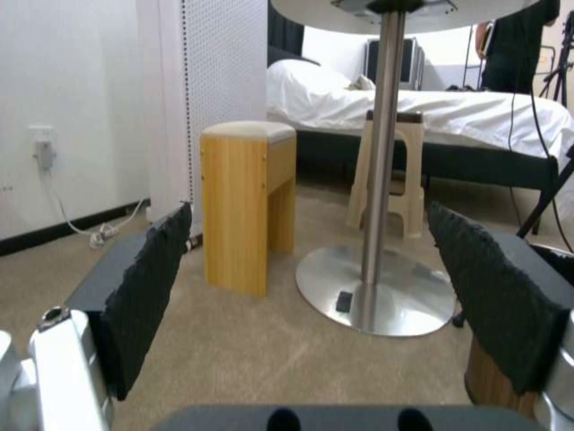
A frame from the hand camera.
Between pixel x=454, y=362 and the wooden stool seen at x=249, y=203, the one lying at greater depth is the wooden stool seen at x=249, y=203.
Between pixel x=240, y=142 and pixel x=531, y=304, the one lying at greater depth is pixel x=240, y=142.
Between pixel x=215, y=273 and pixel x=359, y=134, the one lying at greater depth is pixel x=359, y=134.
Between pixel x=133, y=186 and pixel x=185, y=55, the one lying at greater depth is pixel x=133, y=186.
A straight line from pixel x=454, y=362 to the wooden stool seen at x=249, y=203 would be 68.5 cm long.
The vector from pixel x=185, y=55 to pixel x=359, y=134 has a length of 130.5 cm.
